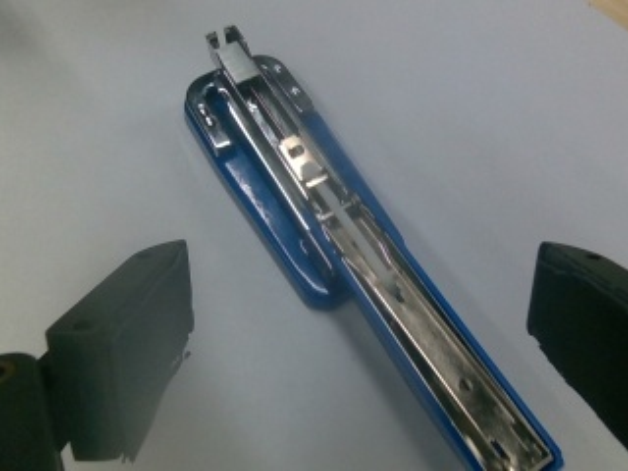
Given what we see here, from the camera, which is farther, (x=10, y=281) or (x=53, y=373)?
(x=10, y=281)

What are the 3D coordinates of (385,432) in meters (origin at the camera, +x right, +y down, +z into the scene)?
(0.026, 0.073, 0.156)

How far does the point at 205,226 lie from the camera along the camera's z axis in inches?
7.66

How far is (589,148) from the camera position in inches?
8.35

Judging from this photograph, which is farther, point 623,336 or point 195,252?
point 195,252

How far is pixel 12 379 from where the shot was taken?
0.06 meters

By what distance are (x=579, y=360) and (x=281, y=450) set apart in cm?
11.0

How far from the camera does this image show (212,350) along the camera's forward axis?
170 mm

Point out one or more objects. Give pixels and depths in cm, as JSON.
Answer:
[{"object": "stapler", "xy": [348, 226], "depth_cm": 15.8}]

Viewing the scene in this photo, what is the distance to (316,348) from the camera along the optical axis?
0.17 meters

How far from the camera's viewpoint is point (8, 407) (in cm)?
5.6

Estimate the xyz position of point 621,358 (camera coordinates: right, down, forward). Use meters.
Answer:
(0.052, 0.021, 0.071)

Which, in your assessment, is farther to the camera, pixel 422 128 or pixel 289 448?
pixel 422 128

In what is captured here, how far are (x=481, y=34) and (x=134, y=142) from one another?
0.674ft

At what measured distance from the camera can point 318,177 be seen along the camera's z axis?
0.17 m

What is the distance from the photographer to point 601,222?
0.636 feet

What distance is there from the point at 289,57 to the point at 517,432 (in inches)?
8.29

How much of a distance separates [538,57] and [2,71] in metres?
0.30
